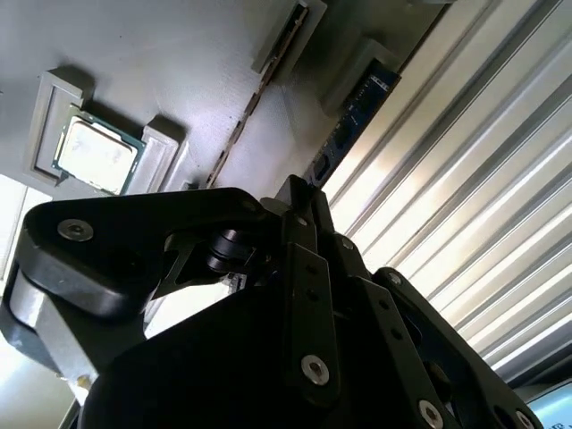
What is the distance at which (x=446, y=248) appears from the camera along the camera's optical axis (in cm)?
22.2

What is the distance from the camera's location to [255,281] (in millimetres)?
109

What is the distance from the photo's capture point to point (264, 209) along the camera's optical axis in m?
0.12

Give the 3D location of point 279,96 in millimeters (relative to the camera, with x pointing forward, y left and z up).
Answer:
(171, 3, 57)

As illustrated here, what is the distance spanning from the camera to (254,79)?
0.546 ft

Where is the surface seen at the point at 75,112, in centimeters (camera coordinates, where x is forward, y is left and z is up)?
(16.5, 9.8, 4.8)

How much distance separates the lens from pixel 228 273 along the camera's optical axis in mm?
113

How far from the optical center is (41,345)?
76 mm

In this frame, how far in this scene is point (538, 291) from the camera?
0.789ft

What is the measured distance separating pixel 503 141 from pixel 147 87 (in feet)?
0.61

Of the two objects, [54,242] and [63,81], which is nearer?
[54,242]

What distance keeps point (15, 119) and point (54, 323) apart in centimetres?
15.8

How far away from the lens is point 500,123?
182 mm

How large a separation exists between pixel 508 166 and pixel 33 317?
21.9 cm

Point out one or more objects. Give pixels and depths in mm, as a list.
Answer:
- ram (352, 121): 141 mm

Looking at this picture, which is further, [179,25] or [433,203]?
[433,203]

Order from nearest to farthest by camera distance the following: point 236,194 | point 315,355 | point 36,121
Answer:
point 315,355 → point 236,194 → point 36,121

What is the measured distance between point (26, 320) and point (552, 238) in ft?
0.86
